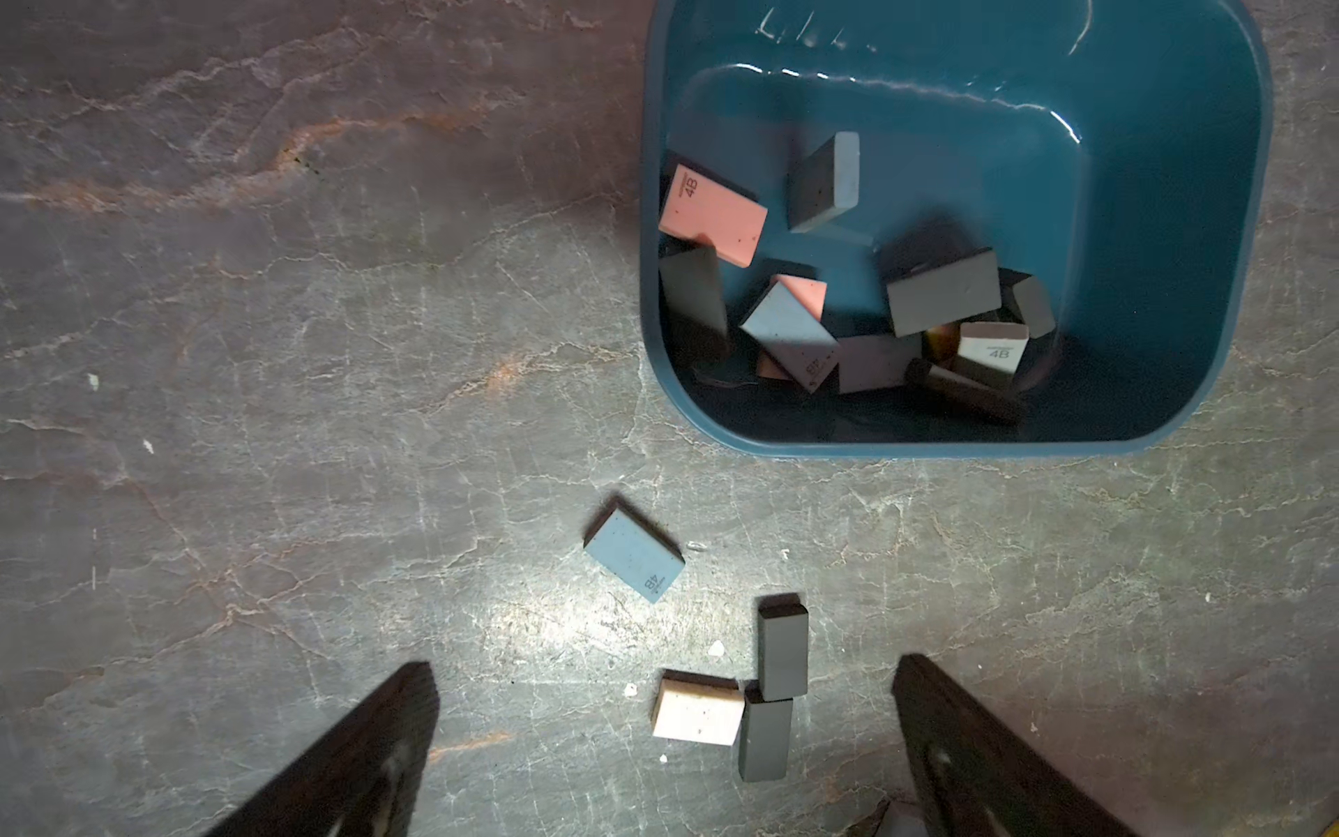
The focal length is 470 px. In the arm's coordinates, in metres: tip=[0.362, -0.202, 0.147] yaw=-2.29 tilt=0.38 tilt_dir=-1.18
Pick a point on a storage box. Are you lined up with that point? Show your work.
Storage box: at (904, 79)
Spot straight below the gripper: (615, 490)
Offset right in the image ≈ 0.134 m
Offset up in the image ≈ 0.175 m
Image right, in the arm's axes = (cos(yaw), sin(yaw)) = (cos(-2.29), sin(-2.29)) = (-0.659, -0.752)
Image up, in the arm's axes = (-sin(yaw), cos(yaw)) = (0.752, -0.659)
Move = offset right · image right + offset up · image up = 0.134 · (-0.659, -0.752) + 0.175 · (0.752, -0.659) = (0.043, -0.216) m
Goal = tip + move = (0.362, -0.202) + (0.043, -0.216) = (0.405, -0.418) m
Distance to move = √(0.043² + (-0.216)²) = 0.220 m
Lined up (within 0.02 m)? 0.220 ≥ 0.02, so no
